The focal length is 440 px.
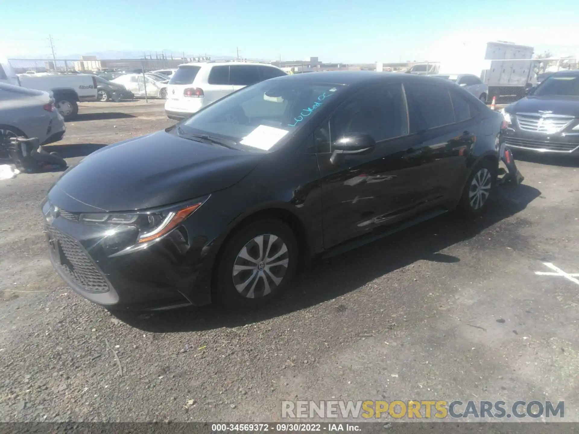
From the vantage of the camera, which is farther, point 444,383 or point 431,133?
point 431,133

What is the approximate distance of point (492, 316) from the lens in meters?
3.34

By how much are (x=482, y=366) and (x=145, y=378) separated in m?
2.09

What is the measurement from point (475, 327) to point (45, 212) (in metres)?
3.24

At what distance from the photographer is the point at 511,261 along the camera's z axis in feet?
14.0

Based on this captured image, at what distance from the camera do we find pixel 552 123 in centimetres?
775

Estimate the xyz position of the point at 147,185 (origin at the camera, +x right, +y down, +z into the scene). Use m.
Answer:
(-0.94, -0.21, 2.91)

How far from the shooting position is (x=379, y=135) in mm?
3902

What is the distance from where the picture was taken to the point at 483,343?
9.89 feet

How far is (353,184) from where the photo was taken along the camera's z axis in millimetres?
3613

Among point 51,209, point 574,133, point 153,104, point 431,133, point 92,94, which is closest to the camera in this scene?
point 51,209

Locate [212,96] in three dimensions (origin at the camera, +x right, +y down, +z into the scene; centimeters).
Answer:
(-199, -312, 1138)

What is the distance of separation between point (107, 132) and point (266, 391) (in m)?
10.6

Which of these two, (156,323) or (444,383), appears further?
(156,323)

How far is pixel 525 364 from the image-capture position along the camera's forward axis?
2.82 m

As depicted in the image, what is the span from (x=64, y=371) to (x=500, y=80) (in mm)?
24570

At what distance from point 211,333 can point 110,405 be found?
805 mm

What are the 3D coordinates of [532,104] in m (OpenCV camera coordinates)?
(4.59, -2.12, 8.33)

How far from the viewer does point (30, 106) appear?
26.6ft

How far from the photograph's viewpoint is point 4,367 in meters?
2.68

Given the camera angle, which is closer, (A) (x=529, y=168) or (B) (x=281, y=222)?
(B) (x=281, y=222)

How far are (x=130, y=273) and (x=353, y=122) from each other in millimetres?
2163

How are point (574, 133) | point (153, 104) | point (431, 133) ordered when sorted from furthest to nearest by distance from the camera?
point (153, 104), point (574, 133), point (431, 133)
